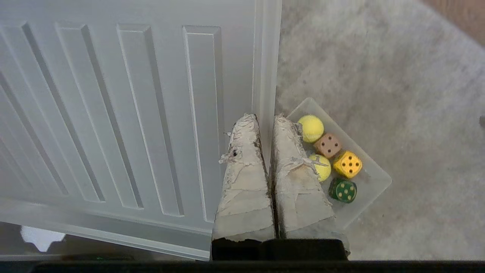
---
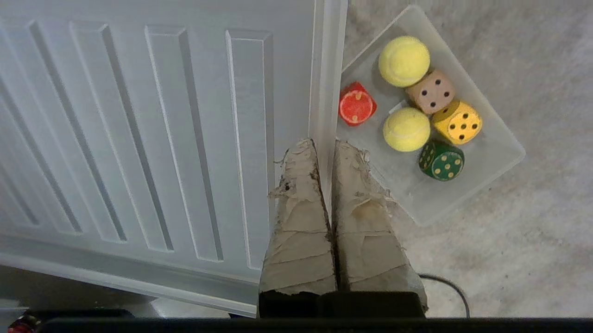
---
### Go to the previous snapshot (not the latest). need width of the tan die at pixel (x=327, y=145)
It measures about 2.0 inches.

